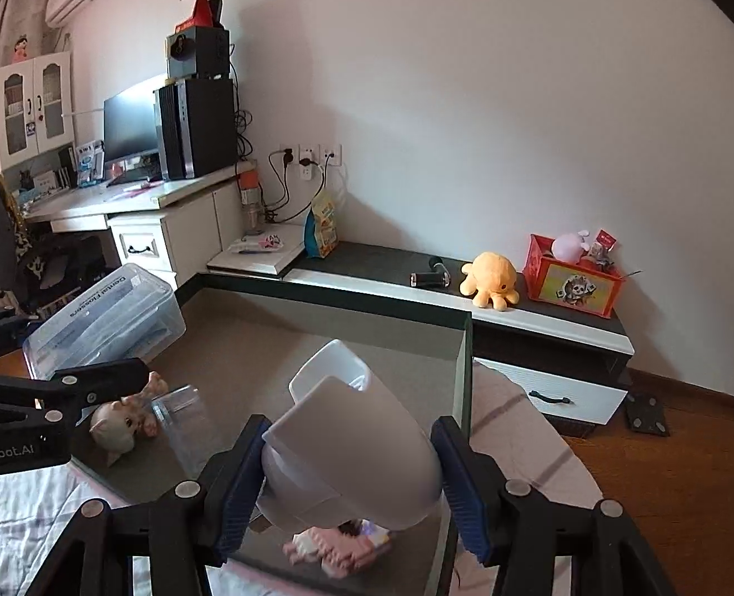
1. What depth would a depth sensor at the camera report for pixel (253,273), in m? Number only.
1.073
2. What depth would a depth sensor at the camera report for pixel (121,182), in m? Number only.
1.237
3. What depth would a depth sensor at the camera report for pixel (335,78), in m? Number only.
1.063
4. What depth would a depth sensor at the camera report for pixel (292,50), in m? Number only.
1.032
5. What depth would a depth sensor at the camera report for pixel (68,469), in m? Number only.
0.172
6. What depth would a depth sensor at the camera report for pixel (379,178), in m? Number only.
1.218
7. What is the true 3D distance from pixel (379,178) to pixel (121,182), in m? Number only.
1.183
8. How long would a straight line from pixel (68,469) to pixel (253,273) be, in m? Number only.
0.935
